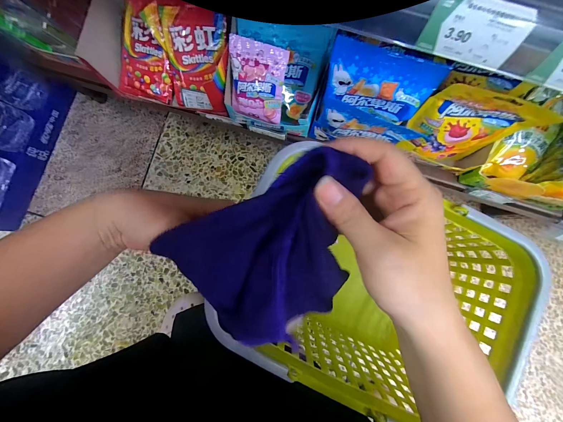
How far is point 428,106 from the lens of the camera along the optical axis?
0.299 metres

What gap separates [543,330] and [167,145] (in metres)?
0.907

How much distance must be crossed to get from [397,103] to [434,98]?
0.048m

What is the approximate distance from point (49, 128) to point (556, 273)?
114.8 cm

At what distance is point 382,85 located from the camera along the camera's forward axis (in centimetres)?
26.4

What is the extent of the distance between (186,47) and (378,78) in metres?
0.261

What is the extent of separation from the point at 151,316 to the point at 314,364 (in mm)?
363

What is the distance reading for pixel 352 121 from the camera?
0.287m

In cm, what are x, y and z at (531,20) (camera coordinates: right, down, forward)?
(17.6, -13.4, 16.8)

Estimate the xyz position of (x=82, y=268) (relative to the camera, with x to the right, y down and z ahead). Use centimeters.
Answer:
(-14.6, 4.2, 17.5)

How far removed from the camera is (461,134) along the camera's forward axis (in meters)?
0.313

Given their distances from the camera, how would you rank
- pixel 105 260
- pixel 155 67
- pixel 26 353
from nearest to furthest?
pixel 105 260
pixel 155 67
pixel 26 353

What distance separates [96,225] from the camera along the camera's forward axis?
166mm

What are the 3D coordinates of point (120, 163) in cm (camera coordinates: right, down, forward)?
(-35.6, -10.5, 52.7)

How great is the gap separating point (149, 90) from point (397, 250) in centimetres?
41.9

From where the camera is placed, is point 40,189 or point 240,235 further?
point 40,189

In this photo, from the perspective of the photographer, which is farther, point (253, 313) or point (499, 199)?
point (499, 199)

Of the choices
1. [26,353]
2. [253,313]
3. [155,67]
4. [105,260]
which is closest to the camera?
[253,313]

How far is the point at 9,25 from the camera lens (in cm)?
30.1

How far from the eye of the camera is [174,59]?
34.0cm

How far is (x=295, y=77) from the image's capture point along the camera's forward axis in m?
0.335

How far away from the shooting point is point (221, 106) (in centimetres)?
34.6

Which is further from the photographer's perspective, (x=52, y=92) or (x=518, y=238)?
(x=52, y=92)
